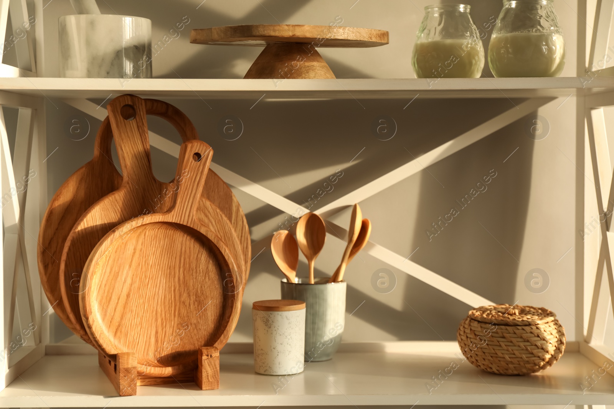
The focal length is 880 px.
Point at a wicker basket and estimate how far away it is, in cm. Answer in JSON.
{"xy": [511, 338], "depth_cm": 126.0}
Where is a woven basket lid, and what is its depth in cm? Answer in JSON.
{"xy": [512, 314], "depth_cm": 132.0}
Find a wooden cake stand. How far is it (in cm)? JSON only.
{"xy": [289, 46], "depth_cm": 128.1}
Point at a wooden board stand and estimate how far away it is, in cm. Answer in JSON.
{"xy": [131, 377], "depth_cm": 119.1}
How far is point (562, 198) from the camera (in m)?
1.46
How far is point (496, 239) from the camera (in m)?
1.47
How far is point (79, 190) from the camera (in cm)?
128.6
